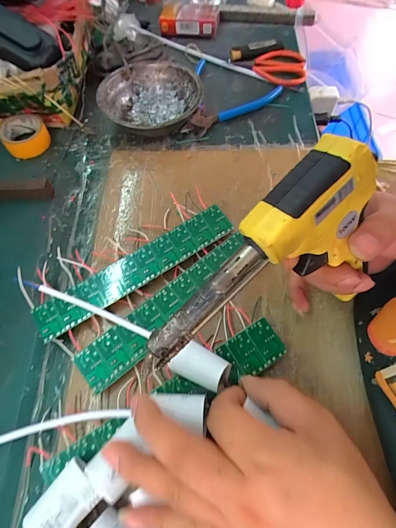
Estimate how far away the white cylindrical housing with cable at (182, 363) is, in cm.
25.7
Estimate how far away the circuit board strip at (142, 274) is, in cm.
30.3
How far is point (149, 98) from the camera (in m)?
0.379
